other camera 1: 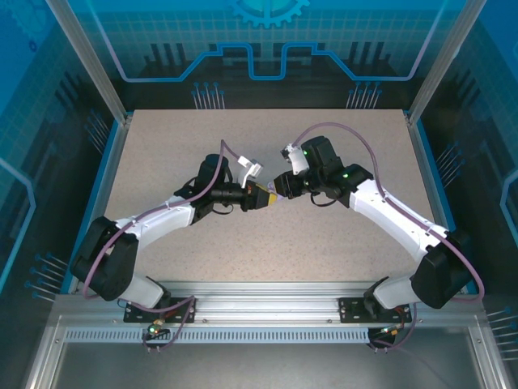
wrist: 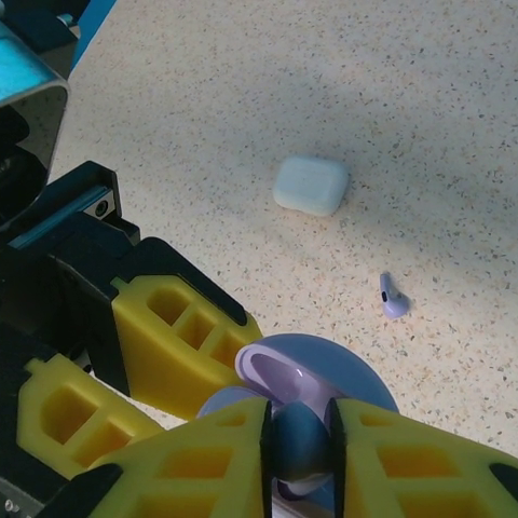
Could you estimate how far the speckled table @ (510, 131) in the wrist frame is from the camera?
0.291 m
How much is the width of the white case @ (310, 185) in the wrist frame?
0.057 m
